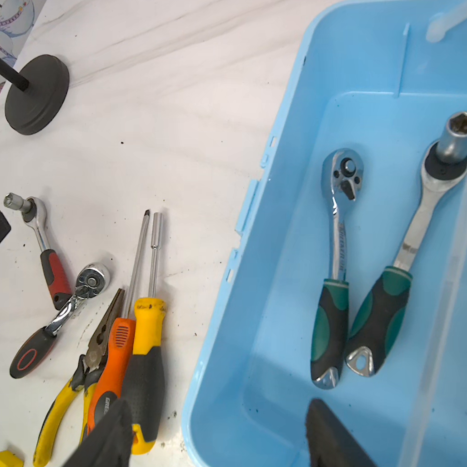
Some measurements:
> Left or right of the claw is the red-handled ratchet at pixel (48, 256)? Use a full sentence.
Relative to the end effector, the red-handled ratchet at pixel (48, 256) falls on the left.
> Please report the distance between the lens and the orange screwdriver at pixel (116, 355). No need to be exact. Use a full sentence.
In camera coordinates, the orange screwdriver at pixel (116, 355) has a depth of 254 millimeters.
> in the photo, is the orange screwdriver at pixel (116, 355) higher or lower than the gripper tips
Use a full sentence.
In the photo, the orange screwdriver at pixel (116, 355) appears higher than the gripper tips.
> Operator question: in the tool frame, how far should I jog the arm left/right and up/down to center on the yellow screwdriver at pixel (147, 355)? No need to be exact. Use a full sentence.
Aligning the claw with the yellow screwdriver at pixel (147, 355) in the gripper's frame takes 52 millimeters to the left and 93 millimeters down.
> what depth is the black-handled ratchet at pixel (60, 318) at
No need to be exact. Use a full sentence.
The black-handled ratchet at pixel (60, 318) sits 299 millimeters from the camera.
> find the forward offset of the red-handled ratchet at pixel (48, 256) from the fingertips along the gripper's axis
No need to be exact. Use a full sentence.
Moving straight along its axis, the tool tip reaches the level of the red-handled ratchet at pixel (48, 256) after 230 millimeters.
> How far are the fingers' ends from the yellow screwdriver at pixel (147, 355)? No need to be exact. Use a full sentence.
The distance separating the yellow screwdriver at pixel (147, 355) from the fingertips is 158 millimeters.
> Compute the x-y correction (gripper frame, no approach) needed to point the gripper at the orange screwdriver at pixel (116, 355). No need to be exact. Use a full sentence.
The sideways and vertical offset from the gripper's axis to the orange screwdriver at pixel (116, 355) is 80 millimeters to the left and 104 millimeters down.
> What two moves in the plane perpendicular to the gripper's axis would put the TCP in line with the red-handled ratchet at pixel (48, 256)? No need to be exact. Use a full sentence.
The sideways and vertical offset from the gripper's axis to the red-handled ratchet at pixel (48, 256) is 178 millimeters to the left and 72 millimeters down.
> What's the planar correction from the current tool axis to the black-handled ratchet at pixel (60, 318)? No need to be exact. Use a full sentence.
The alignment correction needed for the black-handled ratchet at pixel (60, 318) in the gripper's own frame is 149 millimeters to the left and 107 millimeters down.
